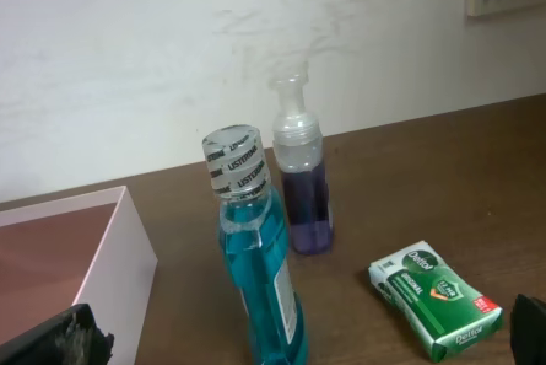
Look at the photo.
Q1. The bottle at (x=254, y=234): nearer than 4.9 cm to the end effector's fingertips?
1: Yes
2: No
A1. 2

